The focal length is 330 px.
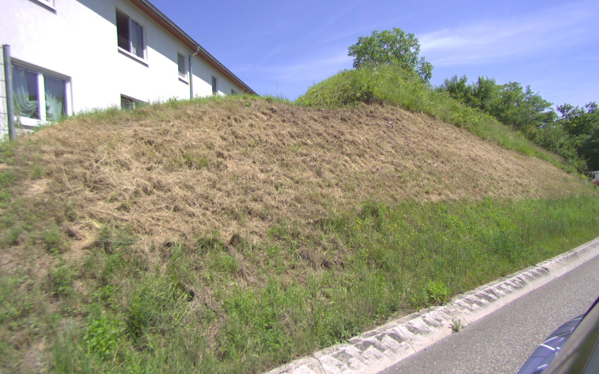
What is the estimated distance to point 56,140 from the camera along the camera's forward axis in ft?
12.5

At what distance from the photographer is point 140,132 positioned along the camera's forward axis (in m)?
4.57

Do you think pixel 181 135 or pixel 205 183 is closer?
pixel 205 183

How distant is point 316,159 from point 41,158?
13.4ft

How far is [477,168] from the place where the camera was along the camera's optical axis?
33.6ft

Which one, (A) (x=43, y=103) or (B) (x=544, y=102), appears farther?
(B) (x=544, y=102)

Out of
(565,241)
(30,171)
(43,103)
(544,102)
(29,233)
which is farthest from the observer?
(544,102)

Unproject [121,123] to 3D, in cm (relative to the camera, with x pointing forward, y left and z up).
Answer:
(479, 267, 91)

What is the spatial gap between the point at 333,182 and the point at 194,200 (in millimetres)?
2455

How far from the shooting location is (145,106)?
5487 mm

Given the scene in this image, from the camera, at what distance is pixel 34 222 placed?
9.23ft

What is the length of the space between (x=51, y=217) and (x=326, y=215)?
317 centimetres

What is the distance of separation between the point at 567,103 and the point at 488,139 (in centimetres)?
6870

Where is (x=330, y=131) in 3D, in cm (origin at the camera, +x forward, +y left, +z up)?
(717, -69, 118)

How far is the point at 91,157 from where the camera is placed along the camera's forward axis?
385cm

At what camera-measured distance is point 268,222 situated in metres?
4.22

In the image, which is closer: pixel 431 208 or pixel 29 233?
pixel 29 233

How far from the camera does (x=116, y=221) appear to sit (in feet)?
10.6

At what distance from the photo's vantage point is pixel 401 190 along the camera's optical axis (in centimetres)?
644

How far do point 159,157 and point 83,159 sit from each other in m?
0.88

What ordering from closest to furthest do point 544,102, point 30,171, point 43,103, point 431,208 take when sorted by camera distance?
1. point 30,171
2. point 431,208
3. point 43,103
4. point 544,102

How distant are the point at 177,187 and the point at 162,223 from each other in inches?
28.4

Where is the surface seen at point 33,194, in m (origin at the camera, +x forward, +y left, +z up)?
(3.08, 2.58, -0.07)
